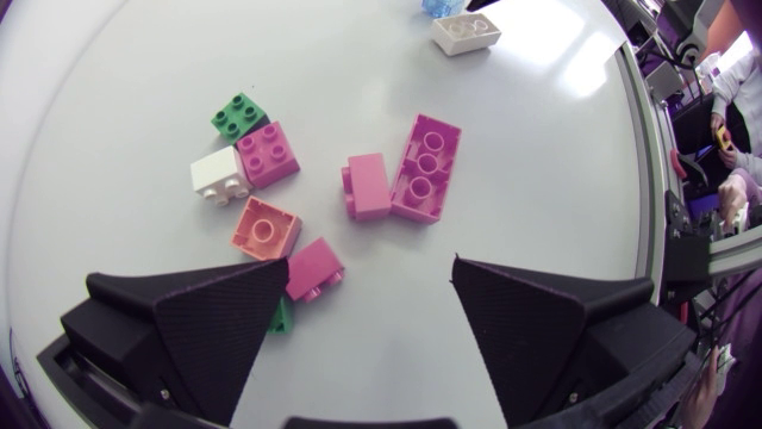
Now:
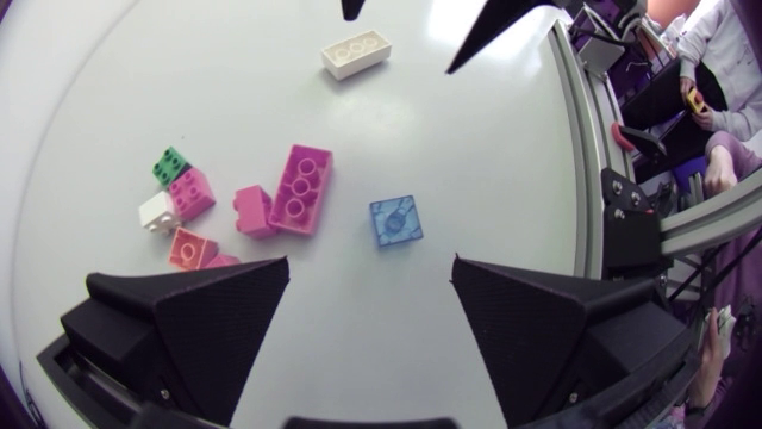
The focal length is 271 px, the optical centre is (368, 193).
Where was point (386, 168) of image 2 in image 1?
[501, 158]
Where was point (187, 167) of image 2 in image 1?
[265, 120]
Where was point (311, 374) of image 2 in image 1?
[405, 384]
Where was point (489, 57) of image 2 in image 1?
[575, 66]
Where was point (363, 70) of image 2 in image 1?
[471, 51]
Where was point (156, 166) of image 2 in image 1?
[219, 114]
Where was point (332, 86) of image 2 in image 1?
[441, 61]
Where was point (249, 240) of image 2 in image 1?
[348, 221]
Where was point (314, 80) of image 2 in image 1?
[421, 51]
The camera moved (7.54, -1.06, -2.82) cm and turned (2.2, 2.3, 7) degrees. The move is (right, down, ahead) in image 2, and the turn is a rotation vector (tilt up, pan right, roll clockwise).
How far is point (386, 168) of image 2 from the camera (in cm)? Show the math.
Same point in image 1: (501, 158)
Lens distortion: too large to triangulate
Estimated depth ≈ 22.0 cm
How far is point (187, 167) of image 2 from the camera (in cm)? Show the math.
Same point in image 1: (265, 120)
Lens distortion: too large to triangulate
Estimated depth ≈ 19.8 cm
